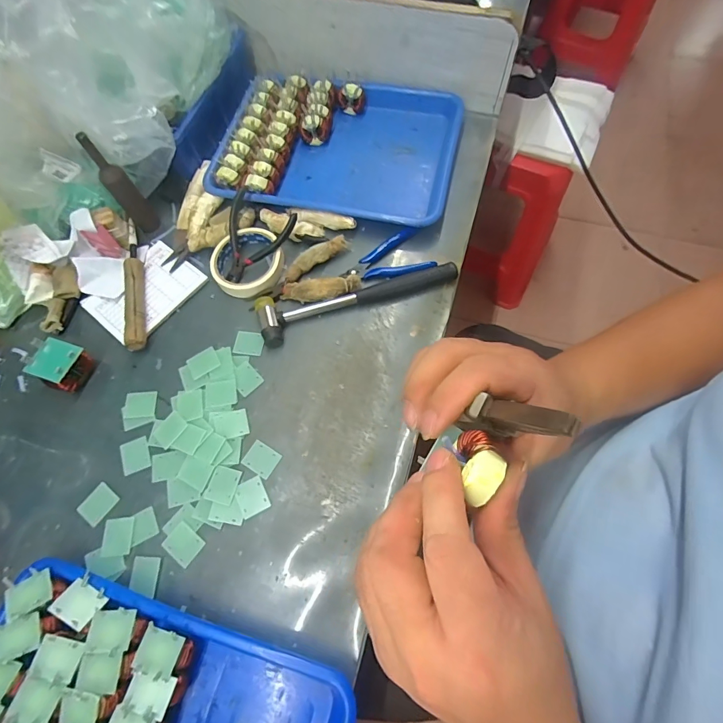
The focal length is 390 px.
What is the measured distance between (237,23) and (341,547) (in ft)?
2.40

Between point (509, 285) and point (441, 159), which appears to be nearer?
point (441, 159)

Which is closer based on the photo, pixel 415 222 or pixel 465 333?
pixel 415 222

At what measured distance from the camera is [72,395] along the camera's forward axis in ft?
1.53

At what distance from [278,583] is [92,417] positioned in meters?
0.29

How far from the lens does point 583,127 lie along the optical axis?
0.90 meters

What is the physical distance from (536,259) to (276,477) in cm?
101.7

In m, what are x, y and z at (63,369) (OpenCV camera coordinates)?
(-0.324, 0.009, 0.428)

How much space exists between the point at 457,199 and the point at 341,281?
20.9 cm

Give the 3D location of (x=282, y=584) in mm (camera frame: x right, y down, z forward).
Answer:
(-76, 215, 380)

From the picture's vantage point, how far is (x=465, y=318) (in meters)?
1.40

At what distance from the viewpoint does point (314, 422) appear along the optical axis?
44.0 cm

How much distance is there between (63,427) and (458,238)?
534 millimetres

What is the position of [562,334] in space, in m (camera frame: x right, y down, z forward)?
(0.736, -0.098, 1.445)

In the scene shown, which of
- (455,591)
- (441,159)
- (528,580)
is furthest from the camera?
(441,159)

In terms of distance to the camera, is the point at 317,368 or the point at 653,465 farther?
the point at 317,368

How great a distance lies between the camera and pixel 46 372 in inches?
16.84

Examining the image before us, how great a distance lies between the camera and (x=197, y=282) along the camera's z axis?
50.9cm

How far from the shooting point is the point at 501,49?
52.3cm

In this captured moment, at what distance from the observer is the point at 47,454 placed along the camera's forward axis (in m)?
0.45

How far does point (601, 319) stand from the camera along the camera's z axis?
4.690ft

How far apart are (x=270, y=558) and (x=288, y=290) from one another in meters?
0.30

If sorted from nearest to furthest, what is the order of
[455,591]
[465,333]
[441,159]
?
1. [455,591]
2. [441,159]
3. [465,333]
